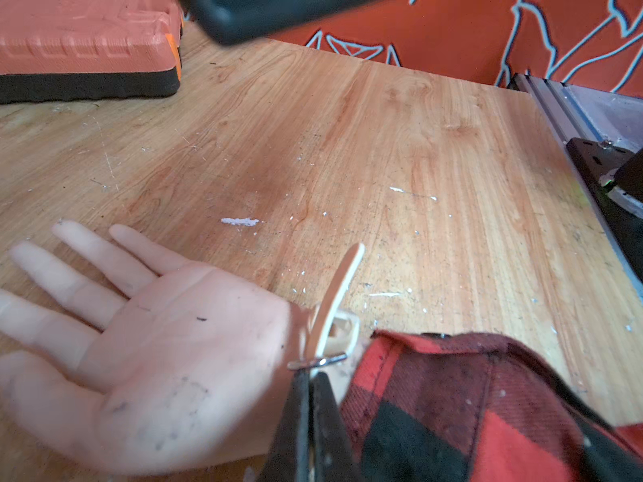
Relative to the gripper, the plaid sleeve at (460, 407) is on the right.
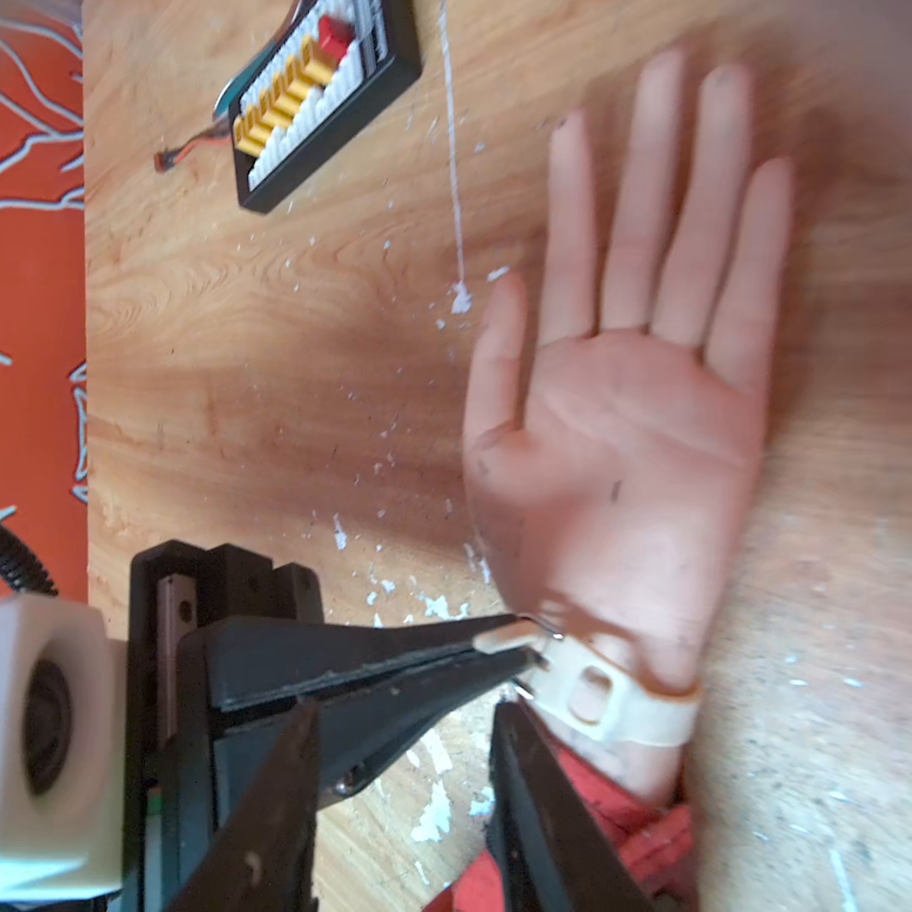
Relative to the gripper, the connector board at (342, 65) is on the left.
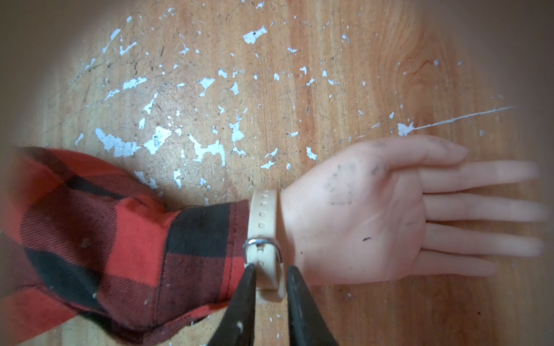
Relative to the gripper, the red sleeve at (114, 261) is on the left.
